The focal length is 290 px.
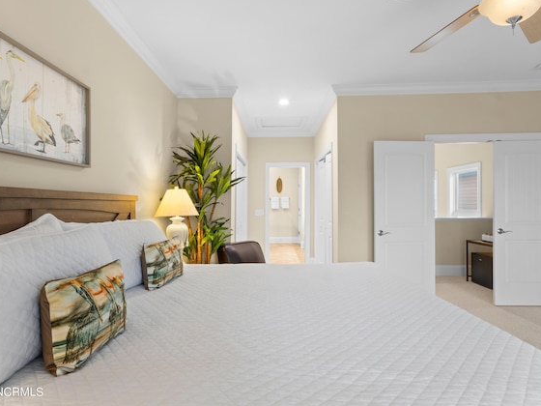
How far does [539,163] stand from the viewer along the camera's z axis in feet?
11.6

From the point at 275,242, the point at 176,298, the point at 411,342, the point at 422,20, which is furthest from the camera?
the point at 275,242

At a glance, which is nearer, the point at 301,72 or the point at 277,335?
the point at 277,335

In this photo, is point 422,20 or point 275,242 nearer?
point 422,20

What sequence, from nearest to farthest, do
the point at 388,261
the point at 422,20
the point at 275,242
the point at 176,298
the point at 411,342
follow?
the point at 411,342 < the point at 176,298 < the point at 422,20 < the point at 388,261 < the point at 275,242

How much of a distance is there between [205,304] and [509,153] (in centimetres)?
402

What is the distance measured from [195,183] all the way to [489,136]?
362cm

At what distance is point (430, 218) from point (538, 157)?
1.46 m

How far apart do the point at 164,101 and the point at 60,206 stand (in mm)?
2103

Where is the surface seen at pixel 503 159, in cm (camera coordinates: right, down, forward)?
(281, -53, 357)

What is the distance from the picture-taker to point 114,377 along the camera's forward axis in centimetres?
77

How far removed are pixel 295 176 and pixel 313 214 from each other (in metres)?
3.27

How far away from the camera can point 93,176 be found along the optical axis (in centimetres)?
199

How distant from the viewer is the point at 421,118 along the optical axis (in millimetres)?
3677

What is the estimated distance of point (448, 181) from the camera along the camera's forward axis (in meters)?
6.00

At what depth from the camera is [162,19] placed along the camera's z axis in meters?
2.34

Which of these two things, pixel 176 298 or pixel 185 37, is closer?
pixel 176 298

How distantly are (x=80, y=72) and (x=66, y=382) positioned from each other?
185 cm

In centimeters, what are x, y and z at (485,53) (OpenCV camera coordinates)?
(212, -148, 293)

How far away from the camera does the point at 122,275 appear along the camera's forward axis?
1.13 metres

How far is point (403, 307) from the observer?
4.33ft

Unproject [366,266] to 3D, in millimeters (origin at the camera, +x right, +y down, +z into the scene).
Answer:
(708, 468, 2165)

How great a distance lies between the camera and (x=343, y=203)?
3.72 meters
